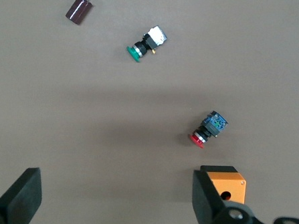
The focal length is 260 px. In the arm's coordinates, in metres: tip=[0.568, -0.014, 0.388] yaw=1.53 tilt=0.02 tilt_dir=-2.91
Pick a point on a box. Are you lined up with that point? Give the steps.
Box: at (224, 182)
Where the gripper would land: (130, 91)
Gap right in the picture ~ 0.186 m
Gap up in the picture ~ -0.178 m
Picture right, in the arm's axes = (cos(yaw), sin(yaw)) = (cos(1.53), sin(1.53)) = (0.041, 0.999)
Picture up, in the arm's axes = (-sin(yaw), cos(yaw)) = (-0.999, 0.041)
Move = gap right * picture right + gap up * picture up = 0.186 * (0.041, 0.999) + (-0.178) * (-0.999, 0.041) = (0.185, 0.179) m
New position = tip + move = (0.568, -0.014) + (0.185, 0.179) = (0.753, 0.165) m
Distance to move = sqrt(0.185**2 + 0.179**2) = 0.257 m
Lined up (within 0.02 m)? 0.257 >= 0.02, so no
